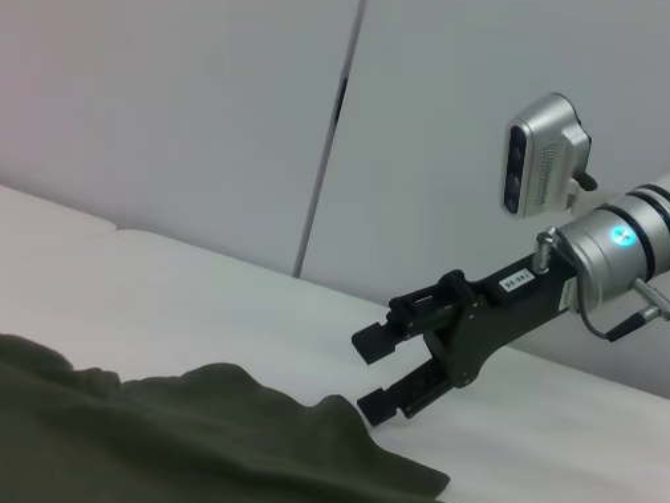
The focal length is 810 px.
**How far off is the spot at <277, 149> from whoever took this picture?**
80.2 cm

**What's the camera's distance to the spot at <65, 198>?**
86.8 cm

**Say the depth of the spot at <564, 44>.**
71.7 cm

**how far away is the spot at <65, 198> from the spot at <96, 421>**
49.9 cm

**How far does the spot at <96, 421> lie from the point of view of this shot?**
41.9 cm

